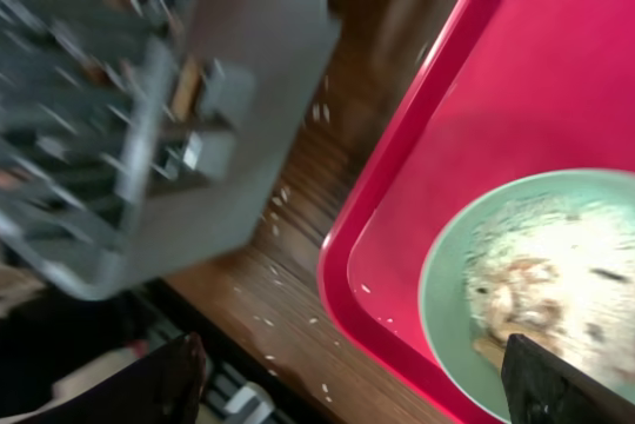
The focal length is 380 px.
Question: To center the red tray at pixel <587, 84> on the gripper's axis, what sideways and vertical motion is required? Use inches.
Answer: right 4.2 and up 2.0

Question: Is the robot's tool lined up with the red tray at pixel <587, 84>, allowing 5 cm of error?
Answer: no

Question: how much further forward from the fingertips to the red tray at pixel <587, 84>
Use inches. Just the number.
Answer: 4.3

